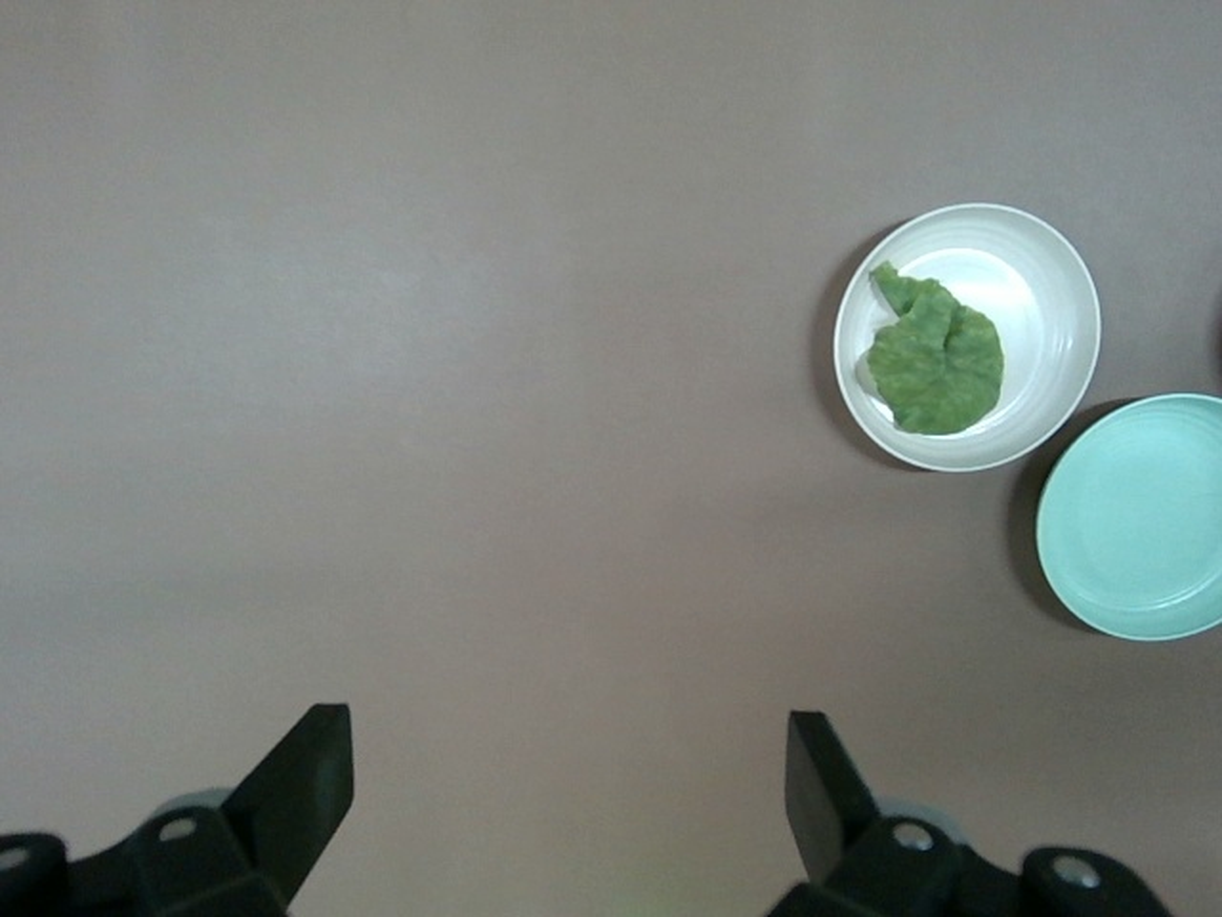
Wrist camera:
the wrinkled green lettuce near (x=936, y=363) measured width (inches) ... 3.9
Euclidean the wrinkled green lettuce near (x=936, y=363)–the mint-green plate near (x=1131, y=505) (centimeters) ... 20.5
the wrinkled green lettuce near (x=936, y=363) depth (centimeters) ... 56.0
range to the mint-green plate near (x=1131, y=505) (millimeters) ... 590
